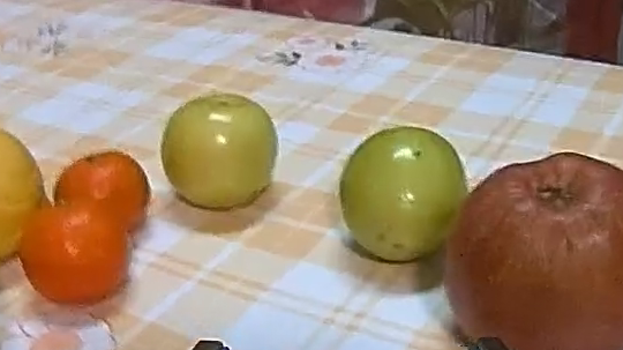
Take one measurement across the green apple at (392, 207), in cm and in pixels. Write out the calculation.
Actual size: about 4.7 cm
Opposite edges: (371, 254), (429, 130)
Size in pixels = sqrt((429 - 371)^2 + (254 - 130)^2) = 137 px
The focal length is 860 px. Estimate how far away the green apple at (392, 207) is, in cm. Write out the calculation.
Depth = focal length * actual size / size in pixels = 860 * 4.7 / 137 = 29.5 cm
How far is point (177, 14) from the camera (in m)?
0.595
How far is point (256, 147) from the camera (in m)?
0.330
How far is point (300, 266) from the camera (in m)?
0.306
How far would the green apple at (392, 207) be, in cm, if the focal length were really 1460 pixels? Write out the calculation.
Depth = focal length * actual size / size in pixels = 1460 * 4.7 / 137 = 50.1 cm
